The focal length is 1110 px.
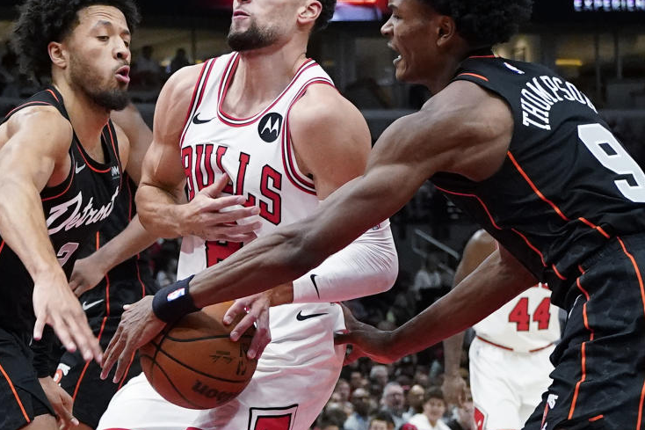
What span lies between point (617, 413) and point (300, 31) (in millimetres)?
2146

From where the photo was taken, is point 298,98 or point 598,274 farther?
point 298,98

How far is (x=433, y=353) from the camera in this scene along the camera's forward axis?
56.2 ft

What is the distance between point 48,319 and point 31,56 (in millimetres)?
2093

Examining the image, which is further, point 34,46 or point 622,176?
point 34,46

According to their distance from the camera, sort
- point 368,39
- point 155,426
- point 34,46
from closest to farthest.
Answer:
point 155,426, point 34,46, point 368,39

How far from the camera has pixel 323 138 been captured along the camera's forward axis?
393 centimetres

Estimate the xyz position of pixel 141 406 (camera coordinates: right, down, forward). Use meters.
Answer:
(-0.63, 0.67, 3.88)

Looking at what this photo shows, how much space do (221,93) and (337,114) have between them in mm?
547

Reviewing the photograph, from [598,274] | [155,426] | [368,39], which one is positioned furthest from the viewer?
[368,39]

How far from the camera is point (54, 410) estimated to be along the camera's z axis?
449 centimetres

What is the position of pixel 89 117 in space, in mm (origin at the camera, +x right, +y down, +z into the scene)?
(-1005, -420, 4758)

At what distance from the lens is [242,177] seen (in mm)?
4013

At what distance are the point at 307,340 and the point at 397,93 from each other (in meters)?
22.1

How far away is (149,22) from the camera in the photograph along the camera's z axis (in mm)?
25144

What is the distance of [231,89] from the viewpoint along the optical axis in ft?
14.1

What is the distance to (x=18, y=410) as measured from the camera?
4.09 meters

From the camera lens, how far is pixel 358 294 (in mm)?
3927

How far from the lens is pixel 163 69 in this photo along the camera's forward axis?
79.1 ft

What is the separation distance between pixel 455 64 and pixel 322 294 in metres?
0.90

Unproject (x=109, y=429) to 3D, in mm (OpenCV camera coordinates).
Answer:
(-739, 743, 3843)

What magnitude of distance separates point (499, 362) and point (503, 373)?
0.26ft

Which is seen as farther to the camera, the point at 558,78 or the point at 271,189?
the point at 271,189
